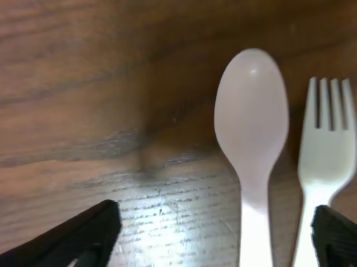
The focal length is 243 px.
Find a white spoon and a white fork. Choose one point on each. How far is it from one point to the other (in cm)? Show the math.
White spoon: pixel (252, 112), depth ~ 11.3 cm
White fork: pixel (327, 141), depth ~ 11.2 cm
Offset across the image ~ 3.7 cm
Depth offset = 11.3 - 11.2 = 0.1 cm
Distance = sqrt(offset across the image**2 + depth offset**2) = sqrt(3.7**2 + 0.1**2) = 3.7 cm
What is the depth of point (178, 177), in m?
0.122
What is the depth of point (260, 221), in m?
0.125
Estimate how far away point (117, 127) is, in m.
0.118
